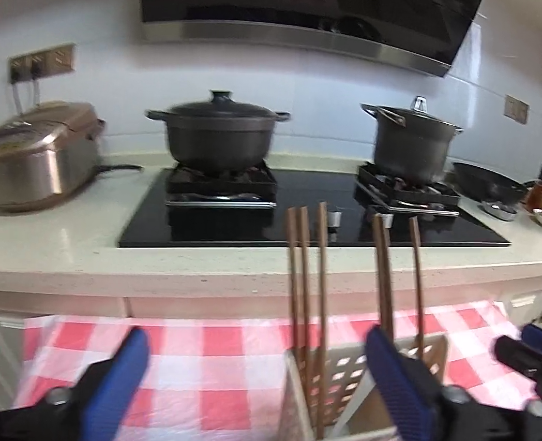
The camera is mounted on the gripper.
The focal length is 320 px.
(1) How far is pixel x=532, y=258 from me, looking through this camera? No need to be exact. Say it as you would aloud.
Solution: Fifty-three centimetres
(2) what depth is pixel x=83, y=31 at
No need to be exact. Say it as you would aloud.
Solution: Seventy-one centimetres
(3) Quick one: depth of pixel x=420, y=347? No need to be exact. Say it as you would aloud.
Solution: Twenty-three centimetres
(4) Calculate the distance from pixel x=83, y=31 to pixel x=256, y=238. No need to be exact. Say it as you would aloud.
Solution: Eighty-three centimetres
